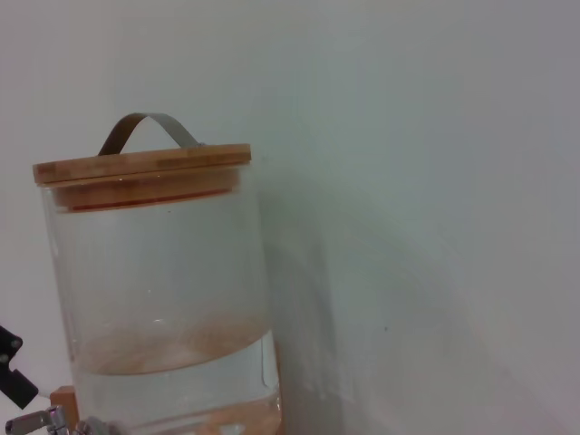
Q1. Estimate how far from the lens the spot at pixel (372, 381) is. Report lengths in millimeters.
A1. 468 millimeters.

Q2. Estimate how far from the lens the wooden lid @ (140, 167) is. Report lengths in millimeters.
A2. 339 millimeters.

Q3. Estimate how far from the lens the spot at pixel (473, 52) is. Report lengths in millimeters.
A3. 371 millimeters.

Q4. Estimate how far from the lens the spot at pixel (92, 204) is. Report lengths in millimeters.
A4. 354 millimeters.

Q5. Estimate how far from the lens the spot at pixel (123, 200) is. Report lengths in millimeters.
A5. 351 millimeters.

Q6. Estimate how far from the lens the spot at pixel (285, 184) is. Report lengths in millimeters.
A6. 485 millimeters.

